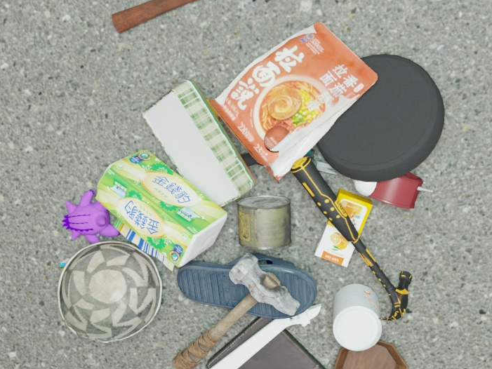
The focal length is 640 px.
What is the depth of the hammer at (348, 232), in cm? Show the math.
Opposite edges: (304, 156), (404, 314)
Physical span parallel to the image plane ≈ 29.7 cm
Span in the image = √((404 - 304)² + (314 - 156)²) = 187 px
Depth = focal length × physical span / span in the image = 640 × 29.7 / 187 = 101.6 cm
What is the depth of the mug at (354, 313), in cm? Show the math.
Opposite edges: (356, 283), (356, 351)
Physical span parallel to the image plane ≈ 11.5 cm
Span in the image = 351 - 283 = 68 px
Depth = focal length × physical span / span in the image = 640 × 11.5 / 68 = 108.2 cm
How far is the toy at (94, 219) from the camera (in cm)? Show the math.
Opposite edges: (90, 189), (115, 236)
Physical span parallel to the image plane ≈ 9.4 cm
Span in the image = √((115 - 90)² + (236 - 189)²) = 53 px
Depth = focal length × physical span / span in the image = 640 × 9.4 / 53 = 113.5 cm
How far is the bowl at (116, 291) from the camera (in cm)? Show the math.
Opposite edges: (58, 291), (161, 291)
Physical span parallel to the image plane ≈ 18.4 cm
Span in the image = 161 - 58 = 103 px
Depth = focal length × physical span / span in the image = 640 × 18.4 / 103 = 114.3 cm
